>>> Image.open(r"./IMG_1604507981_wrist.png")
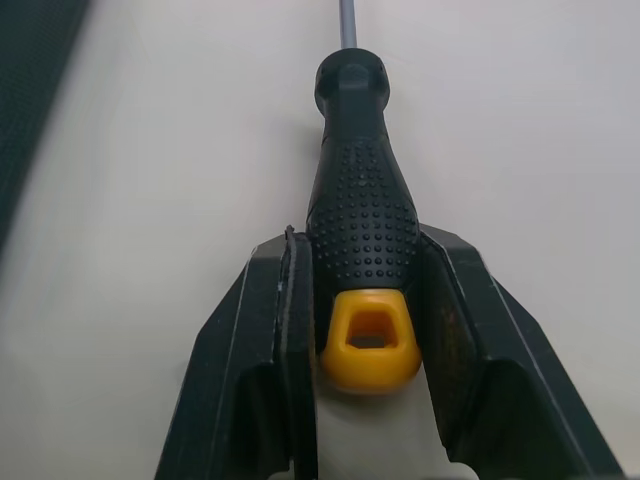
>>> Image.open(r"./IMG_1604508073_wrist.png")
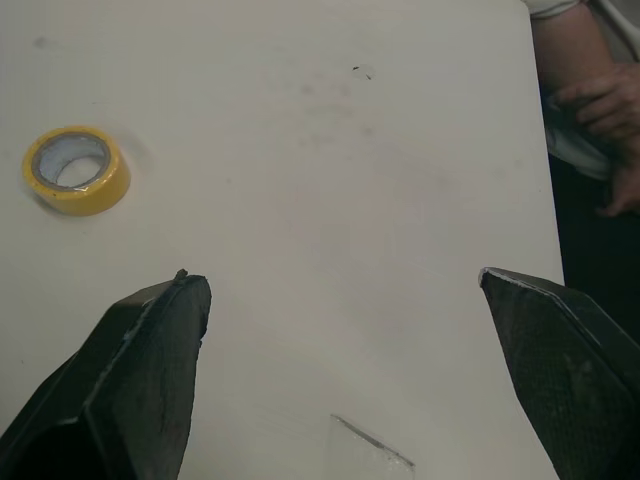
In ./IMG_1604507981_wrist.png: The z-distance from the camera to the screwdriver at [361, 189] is 8 cm.
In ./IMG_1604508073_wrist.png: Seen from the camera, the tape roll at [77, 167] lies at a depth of 21 cm.
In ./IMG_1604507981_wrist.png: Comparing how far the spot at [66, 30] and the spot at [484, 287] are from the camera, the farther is the spot at [66, 30].
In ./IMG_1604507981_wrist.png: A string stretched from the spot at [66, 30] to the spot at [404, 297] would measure 17 cm.
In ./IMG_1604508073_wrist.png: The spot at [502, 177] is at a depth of 26 cm.
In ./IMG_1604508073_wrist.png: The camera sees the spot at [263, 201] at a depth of 22 cm.
